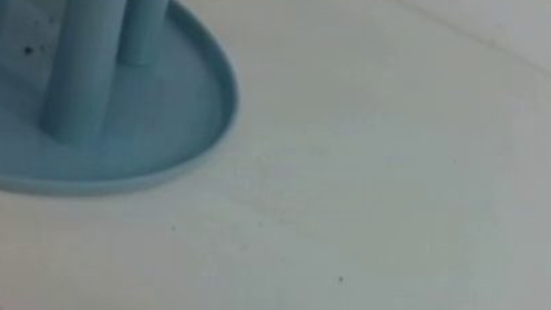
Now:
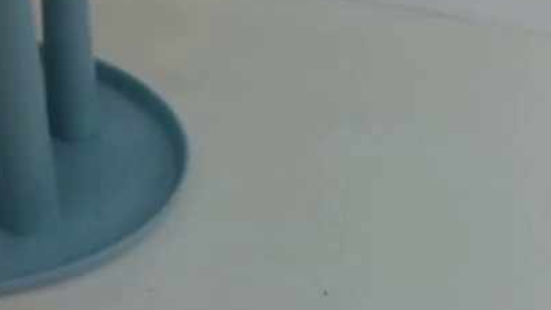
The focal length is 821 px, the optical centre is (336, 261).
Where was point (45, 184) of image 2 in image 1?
[97, 96]
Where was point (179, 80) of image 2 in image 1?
[240, 38]
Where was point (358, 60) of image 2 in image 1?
[413, 69]
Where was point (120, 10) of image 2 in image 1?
out of view
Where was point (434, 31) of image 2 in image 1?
[489, 64]
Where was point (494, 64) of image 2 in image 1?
[539, 111]
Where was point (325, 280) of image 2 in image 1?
[342, 268]
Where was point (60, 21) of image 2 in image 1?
out of view
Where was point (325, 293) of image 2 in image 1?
[340, 279]
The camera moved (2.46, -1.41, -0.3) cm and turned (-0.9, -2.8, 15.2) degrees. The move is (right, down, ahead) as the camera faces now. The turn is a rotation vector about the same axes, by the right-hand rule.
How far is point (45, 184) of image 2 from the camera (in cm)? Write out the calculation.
In image 1: (97, 96)
Lens distortion: small
With the camera's turn undone = (97, 96) rotated by (0.9, 2.8, -15.2) degrees = (103, 148)
Shift in x = 103 - 45 = 58 px
Pixels from centre = 103 - 336 = -233 px
Depth = (focal length × move right - pixels from centre × move ahead) / shift = (821 × 2.46 - (-233) × (-0.3)) / 58 = (2019.66 - 69.9) / 58 = 1949.76 / 58 = 33.6 cm
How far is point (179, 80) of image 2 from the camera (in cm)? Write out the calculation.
In image 1: (240, 38)
Lens distortion: small
With the camera's turn undone = (240, 38) rotated by (0.9, 2.8, -15.2) degrees = (223, 53)
Shift in x = 223 - 179 = 44 px
Pixels from centre = 223 - 336 = -113 px
Depth = (focal length × move right - pixels from centre × move ahead) / shift = (821 × 2.46 - (-113) × (-0.3)) / 44 = (2019.66 - 33.9) / 44 = 1985.76 / 44 = 45.1 cm
